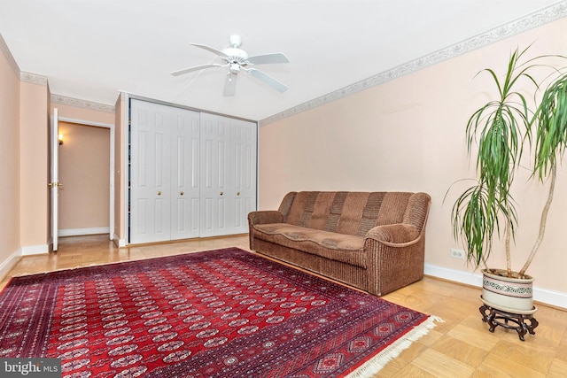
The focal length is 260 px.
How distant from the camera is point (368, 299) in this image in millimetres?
2273

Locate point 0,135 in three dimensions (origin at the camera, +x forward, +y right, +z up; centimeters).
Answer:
(290, -309, 59)

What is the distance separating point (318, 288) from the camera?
2.55m

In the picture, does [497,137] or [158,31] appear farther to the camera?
[158,31]

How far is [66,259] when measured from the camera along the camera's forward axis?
11.9 feet

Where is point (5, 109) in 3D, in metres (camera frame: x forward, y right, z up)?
(3.09, -3.24, 0.93)

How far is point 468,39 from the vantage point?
2697mm

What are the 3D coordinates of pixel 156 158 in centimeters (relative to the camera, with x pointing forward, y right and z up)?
(468, -225, 55)

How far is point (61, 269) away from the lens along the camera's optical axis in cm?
313

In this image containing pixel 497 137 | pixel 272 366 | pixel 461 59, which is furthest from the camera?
pixel 461 59

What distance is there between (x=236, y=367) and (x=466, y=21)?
10.9 ft

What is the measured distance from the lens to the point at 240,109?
205 inches

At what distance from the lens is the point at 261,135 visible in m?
5.96

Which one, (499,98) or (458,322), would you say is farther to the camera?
(499,98)

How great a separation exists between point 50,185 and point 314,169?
4.09 meters

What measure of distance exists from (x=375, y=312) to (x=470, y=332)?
61cm

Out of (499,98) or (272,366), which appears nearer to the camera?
(272,366)

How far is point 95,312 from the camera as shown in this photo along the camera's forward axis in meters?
2.01

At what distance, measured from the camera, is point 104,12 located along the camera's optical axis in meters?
2.37

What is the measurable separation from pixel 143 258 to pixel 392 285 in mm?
3242

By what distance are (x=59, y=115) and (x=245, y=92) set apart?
3.34 meters

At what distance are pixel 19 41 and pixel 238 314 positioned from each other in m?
3.72

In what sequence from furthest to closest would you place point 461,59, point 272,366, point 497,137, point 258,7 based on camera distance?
point 461,59
point 258,7
point 497,137
point 272,366
